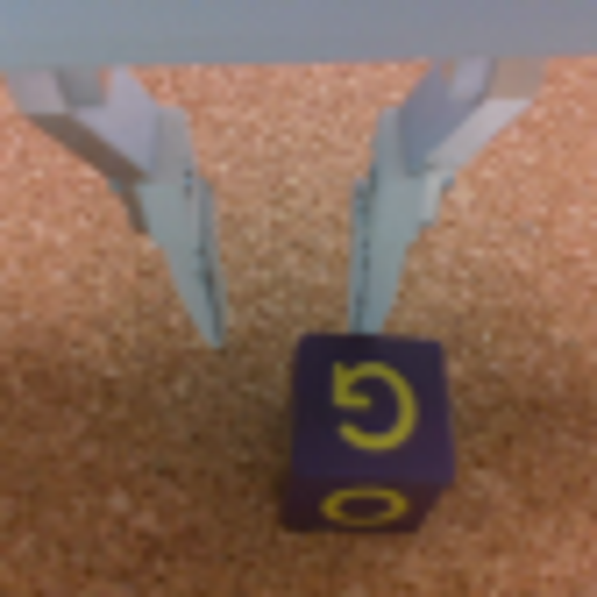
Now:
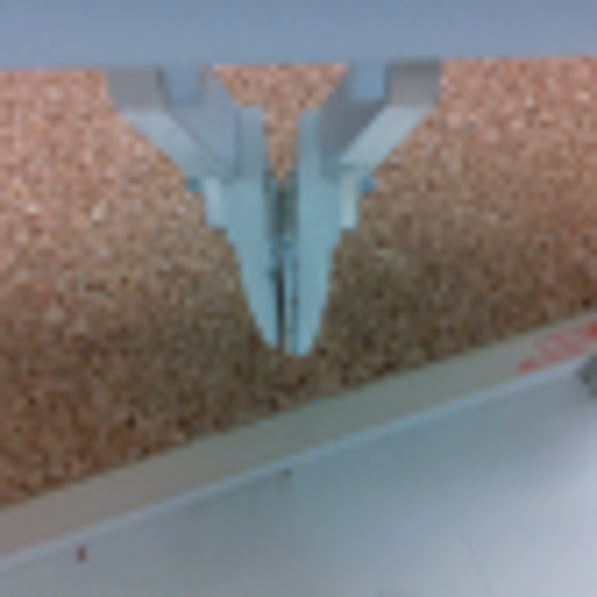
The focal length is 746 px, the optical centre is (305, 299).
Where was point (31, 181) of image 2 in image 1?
[113, 334]
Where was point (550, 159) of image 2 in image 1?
out of view
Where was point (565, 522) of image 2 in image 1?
out of view
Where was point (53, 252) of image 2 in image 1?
[128, 420]
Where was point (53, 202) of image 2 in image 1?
[134, 362]
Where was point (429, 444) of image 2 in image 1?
out of view
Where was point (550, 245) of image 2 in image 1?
out of view
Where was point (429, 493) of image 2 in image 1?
out of view
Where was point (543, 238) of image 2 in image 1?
out of view
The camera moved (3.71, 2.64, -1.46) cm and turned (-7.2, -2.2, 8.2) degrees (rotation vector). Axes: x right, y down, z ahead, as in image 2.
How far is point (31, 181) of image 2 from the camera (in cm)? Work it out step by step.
In image 1: (113, 334)
Lens distortion: small
With the camera's turn undone = (113, 334) rotated by (7.2, 2.2, -8.2) degrees = (143, 265)
Shift in x = 143 − 31 = 112 px
Pixels from centre = 143 − 305 = -162 px
Depth = (focal length × move right − pixels from centre × move ahead) / shift = (746 × 3.71 − (-162) × (-1.46)) / 112 = (2767.66 − 236.52) / 112 = 2531.14 / 112 = 22.6 cm
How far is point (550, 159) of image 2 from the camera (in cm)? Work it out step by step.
In image 1: out of view, so can't triangulate
Depth ≈ 22.9 cm
